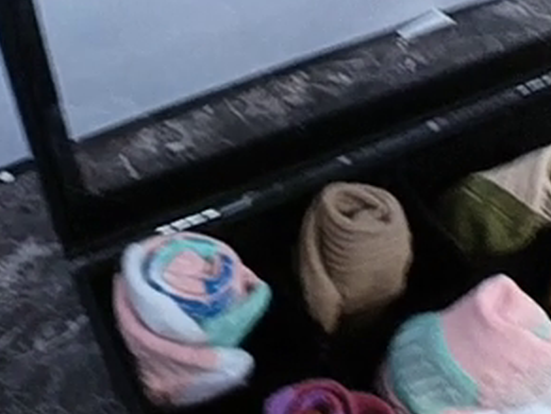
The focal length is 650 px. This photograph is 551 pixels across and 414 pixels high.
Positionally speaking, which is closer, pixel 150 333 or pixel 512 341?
pixel 512 341

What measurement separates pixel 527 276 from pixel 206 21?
27.5cm

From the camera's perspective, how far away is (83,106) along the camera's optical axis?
17.21 inches

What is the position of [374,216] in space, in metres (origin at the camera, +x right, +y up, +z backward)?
(0.044, -0.004, -0.289)

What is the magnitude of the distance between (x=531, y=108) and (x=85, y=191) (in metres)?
0.265

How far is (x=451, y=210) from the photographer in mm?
351

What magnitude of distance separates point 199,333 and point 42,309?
0.150 metres

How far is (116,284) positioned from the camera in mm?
252

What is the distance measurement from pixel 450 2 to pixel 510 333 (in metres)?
0.433

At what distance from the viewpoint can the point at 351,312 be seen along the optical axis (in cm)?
31.6

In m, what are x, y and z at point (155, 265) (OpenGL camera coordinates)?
(-0.047, -0.023, -0.250)

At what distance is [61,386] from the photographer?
32.3cm

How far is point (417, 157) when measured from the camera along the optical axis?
0.344m

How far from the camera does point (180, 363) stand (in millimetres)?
254

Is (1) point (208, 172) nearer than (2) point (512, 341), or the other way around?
(2) point (512, 341)

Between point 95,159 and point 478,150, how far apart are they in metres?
0.255

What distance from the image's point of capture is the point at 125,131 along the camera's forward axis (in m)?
0.456

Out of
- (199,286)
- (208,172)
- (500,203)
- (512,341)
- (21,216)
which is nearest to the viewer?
(512,341)

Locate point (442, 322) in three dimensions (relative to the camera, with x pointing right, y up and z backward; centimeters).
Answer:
(6.5, -4.5, -24.5)

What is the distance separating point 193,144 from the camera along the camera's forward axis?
44.7cm

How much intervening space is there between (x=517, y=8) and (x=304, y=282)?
421mm

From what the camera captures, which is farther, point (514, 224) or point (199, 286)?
point (514, 224)

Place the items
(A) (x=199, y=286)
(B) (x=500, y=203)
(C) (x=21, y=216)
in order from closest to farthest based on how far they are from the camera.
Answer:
(A) (x=199, y=286), (B) (x=500, y=203), (C) (x=21, y=216)
